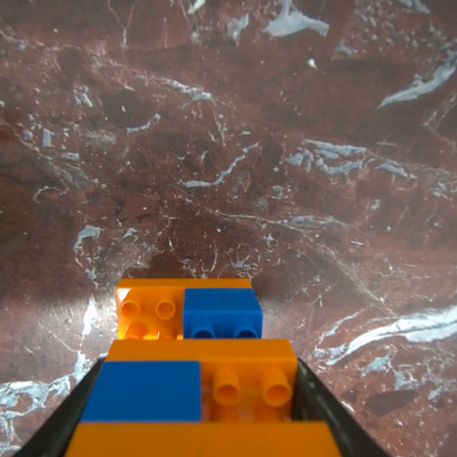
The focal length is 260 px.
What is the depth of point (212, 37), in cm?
10.6
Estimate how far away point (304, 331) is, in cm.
13.6
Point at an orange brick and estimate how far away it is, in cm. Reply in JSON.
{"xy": [149, 300], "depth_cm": 11.8}
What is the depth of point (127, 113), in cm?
11.2
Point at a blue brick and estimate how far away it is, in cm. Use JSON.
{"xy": [139, 391], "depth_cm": 7.4}
